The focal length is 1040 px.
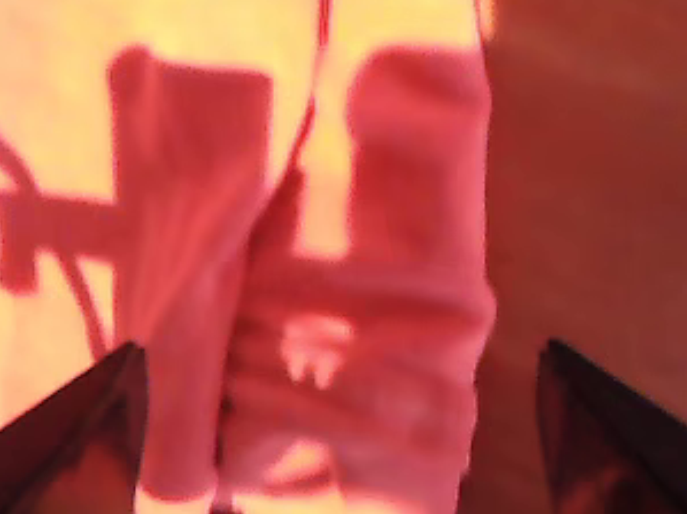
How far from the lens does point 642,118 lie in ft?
0.470

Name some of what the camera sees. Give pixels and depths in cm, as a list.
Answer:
- fabric [267, 198]: 15.8 cm

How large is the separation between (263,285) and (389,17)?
0.159 ft

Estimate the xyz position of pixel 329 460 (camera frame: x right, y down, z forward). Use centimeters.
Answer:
(-0.2, 3.2, 17.1)

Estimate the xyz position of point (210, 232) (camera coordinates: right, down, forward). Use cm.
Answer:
(-2.0, -0.4, 16.0)

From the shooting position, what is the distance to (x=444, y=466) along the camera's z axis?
168 millimetres

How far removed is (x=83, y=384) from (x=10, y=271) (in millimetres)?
74

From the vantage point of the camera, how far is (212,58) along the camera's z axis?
154mm

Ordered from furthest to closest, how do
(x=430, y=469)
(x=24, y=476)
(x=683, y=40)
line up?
(x=430, y=469), (x=683, y=40), (x=24, y=476)

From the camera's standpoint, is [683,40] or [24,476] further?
[683,40]

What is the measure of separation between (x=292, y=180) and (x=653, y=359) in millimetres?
59

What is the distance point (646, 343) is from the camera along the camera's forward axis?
15.4cm

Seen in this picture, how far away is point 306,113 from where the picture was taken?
0.503 ft

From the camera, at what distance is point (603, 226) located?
151 mm

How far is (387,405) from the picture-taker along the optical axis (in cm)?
16.6

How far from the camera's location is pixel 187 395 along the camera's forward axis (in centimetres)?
16.9

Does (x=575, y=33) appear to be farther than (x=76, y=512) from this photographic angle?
Yes

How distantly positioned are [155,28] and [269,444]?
6.9cm
